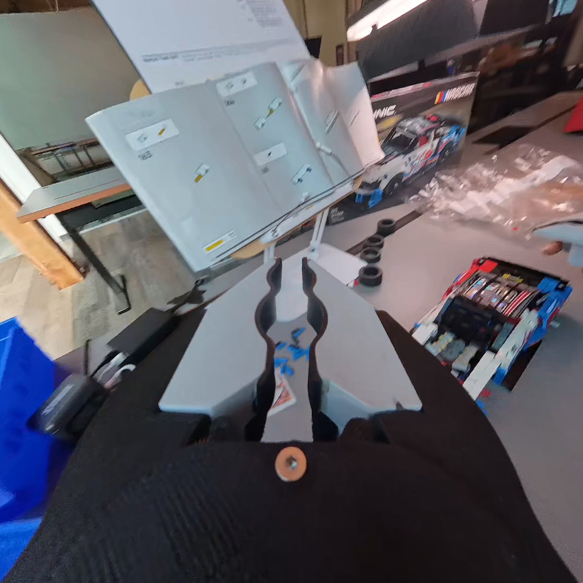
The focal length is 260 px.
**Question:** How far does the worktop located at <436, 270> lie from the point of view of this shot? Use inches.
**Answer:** The estimated depth of the worktop located at <436, 270> from the camera is 19.2 inches.

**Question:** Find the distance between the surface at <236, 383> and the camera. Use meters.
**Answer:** The surface at <236, 383> appears at a camera distance of 0.070 meters.

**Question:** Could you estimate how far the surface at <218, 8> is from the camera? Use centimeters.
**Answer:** In this image, the depth of the surface at <218, 8> is roughly 34.4 centimeters.

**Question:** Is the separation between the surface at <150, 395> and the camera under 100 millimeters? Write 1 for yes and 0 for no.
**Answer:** 1

